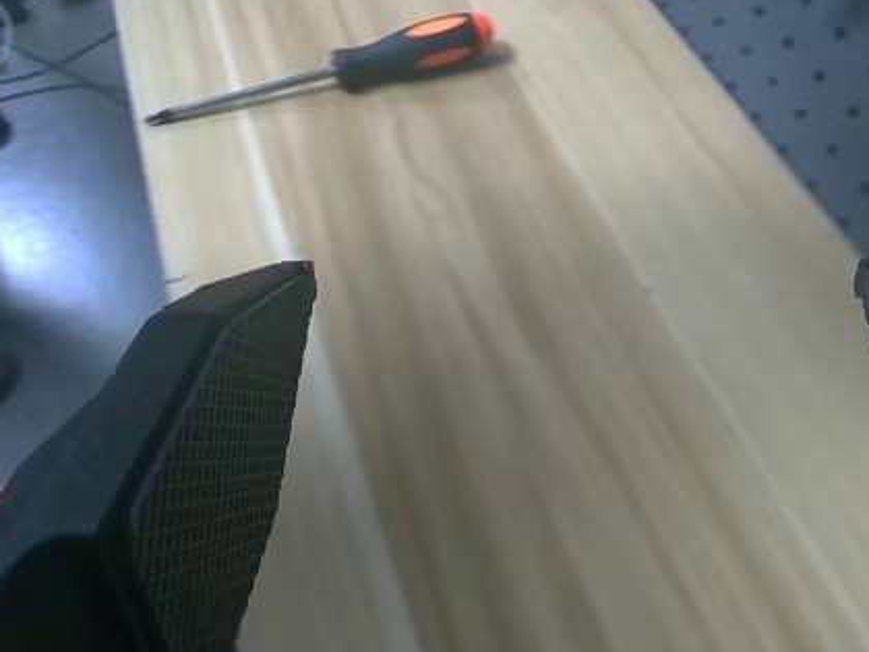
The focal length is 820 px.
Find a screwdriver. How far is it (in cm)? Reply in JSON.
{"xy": [441, 44], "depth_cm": 44.4}
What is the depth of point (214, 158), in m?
0.407
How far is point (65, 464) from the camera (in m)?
0.061
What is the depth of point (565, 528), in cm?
30.5
